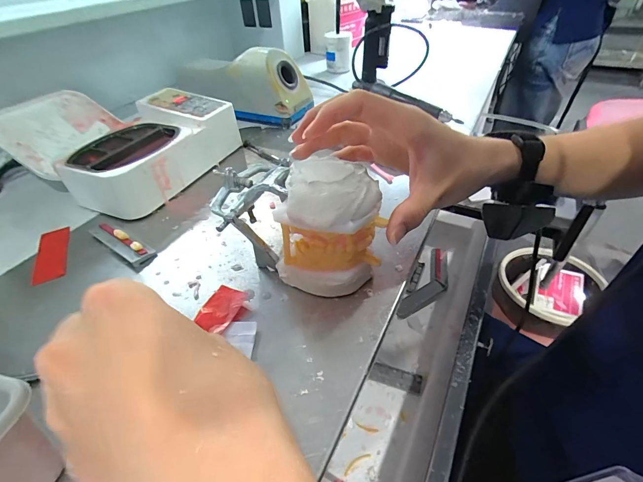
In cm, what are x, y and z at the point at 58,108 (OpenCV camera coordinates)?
(-34.0, -17.2, 42.8)

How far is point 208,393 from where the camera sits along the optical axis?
10.7cm

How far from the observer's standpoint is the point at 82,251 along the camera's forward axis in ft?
1.036

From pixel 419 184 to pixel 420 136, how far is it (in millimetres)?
34

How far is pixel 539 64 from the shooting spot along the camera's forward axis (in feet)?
3.731

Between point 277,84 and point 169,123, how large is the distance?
0.166 metres

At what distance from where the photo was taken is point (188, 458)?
9.4cm

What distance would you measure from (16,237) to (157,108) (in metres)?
0.208

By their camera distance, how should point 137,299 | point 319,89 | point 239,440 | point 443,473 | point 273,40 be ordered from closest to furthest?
point 239,440
point 137,299
point 443,473
point 319,89
point 273,40

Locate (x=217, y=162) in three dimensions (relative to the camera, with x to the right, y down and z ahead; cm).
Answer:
(-13.3, -10.1, 42.4)

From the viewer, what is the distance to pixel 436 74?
100.7 cm

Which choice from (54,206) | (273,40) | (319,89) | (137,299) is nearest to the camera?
(137,299)

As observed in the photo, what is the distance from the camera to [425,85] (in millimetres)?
1007

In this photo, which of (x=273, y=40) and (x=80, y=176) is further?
(x=273, y=40)

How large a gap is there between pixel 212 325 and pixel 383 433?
22.5cm

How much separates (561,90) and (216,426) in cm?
152.9

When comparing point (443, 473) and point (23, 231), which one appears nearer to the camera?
point (443, 473)

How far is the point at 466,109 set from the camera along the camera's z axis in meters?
1.095

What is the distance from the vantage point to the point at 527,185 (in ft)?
0.866

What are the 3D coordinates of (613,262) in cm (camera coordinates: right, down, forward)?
(123.3, 9.1, 139.9)

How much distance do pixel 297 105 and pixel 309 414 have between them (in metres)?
0.452

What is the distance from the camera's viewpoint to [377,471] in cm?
31.7

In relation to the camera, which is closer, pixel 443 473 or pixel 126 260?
pixel 443 473
